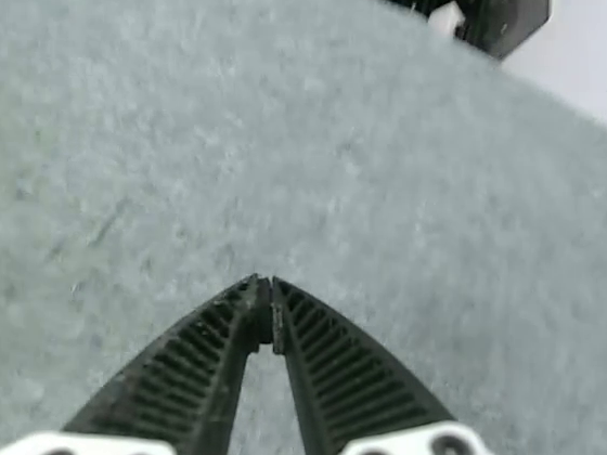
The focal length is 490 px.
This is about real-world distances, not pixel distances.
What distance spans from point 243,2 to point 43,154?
19.0 cm

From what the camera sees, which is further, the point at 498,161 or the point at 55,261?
the point at 498,161

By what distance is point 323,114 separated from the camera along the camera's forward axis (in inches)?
14.68

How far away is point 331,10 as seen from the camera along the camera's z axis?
0.406 metres

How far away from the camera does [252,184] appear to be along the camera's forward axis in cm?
33.9

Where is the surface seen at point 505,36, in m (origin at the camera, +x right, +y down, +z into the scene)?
(0.454, -0.430, 1.107)

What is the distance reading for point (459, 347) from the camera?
342 mm

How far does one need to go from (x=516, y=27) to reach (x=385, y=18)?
2.625ft

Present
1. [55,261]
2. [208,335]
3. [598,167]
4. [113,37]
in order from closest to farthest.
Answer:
[208,335] < [55,261] < [113,37] < [598,167]

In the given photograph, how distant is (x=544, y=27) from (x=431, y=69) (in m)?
0.726

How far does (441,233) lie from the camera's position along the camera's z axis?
36.9 cm

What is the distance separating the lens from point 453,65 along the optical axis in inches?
16.57

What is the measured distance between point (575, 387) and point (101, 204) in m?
0.352

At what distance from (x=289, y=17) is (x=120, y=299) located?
0.826 feet

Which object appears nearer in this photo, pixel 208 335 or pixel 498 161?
pixel 208 335

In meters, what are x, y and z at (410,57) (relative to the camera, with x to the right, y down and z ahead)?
(0.089, -0.142, 0.411)

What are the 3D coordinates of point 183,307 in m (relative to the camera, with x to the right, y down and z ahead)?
(-0.073, 0.049, 0.302)

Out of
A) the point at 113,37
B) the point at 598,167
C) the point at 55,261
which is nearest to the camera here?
the point at 55,261

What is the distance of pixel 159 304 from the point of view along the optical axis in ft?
0.980

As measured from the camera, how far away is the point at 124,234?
30.6cm

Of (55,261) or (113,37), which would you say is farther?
(113,37)

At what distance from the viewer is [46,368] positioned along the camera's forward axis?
274 mm

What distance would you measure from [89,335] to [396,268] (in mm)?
202
